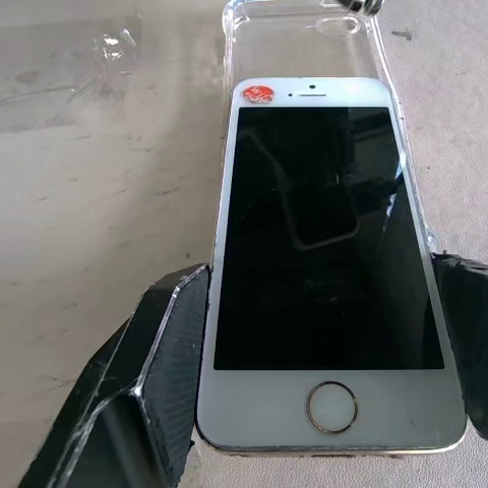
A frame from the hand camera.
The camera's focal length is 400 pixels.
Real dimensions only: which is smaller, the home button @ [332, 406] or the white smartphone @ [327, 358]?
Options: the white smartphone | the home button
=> the home button
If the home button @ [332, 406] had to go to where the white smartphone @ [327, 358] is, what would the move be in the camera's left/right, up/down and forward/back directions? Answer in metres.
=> 0.001 m to the left; 0.008 m up; 0.005 m forward
